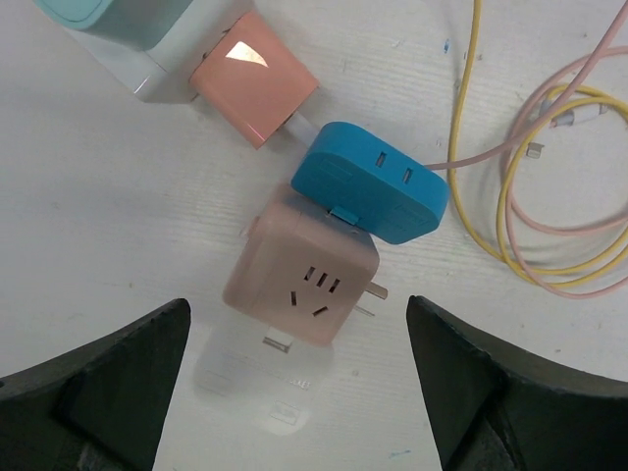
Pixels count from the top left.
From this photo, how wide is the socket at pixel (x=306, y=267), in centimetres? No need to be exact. roughly 6 centimetres
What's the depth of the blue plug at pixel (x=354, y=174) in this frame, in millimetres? Roughly 153 millimetres from the viewpoint.
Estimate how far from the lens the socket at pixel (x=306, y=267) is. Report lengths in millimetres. 166 millimetres or so.
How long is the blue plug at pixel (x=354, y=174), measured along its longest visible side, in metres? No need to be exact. Roughly 0.06 metres.
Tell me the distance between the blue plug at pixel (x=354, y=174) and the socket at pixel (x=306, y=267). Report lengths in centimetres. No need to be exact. Best guess: 4 centimetres.
